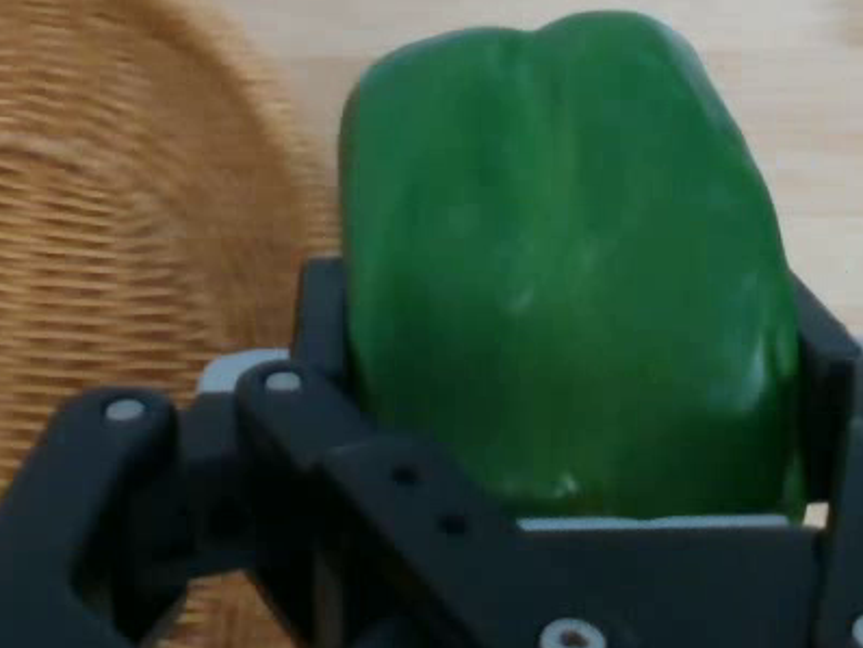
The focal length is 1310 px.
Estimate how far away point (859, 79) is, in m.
0.359
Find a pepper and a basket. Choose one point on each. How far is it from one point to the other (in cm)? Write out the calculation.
Pepper: pixel (569, 267), depth ≈ 15.6 cm
Basket: pixel (5, 180), depth ≈ 37.9 cm
Difference across the image ≈ 12.2 cm
Depth difference = 37.9 − 15.6 = 22.3 cm
Distance = √(difference across the image² + depth difference²) = √(12.2² + 22.3²) = 25.4 cm
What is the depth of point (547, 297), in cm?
15.4
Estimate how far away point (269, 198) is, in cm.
33.4
